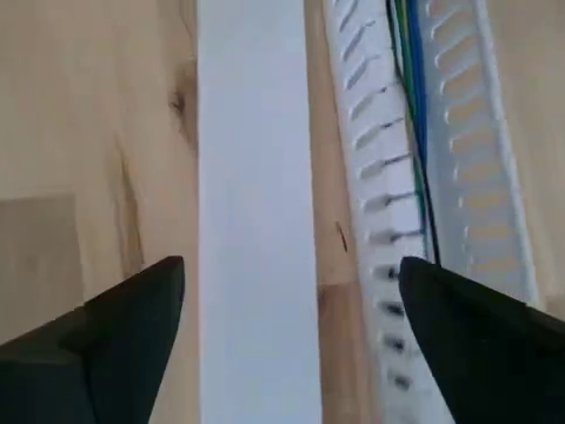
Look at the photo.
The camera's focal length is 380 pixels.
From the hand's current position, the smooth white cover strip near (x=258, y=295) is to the left.
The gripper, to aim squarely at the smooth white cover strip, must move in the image down.
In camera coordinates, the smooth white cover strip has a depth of 167mm.
